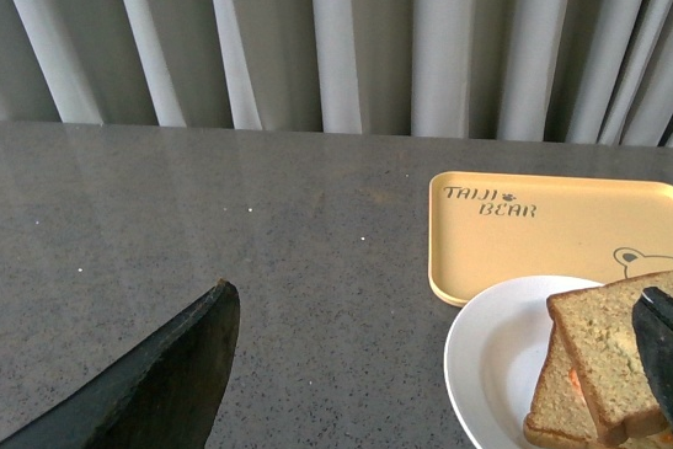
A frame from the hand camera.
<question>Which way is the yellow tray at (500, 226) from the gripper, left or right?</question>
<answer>right</answer>
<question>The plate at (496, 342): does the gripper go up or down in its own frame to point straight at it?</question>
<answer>down</answer>
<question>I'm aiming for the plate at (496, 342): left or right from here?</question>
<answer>right</answer>
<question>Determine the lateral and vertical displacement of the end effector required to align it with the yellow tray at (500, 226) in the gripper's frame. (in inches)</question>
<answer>right by 4.4, then down by 8.8</answer>
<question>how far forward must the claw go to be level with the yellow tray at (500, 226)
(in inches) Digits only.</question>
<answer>14.3</answer>
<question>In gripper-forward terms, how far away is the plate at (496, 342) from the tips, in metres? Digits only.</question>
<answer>0.194</answer>
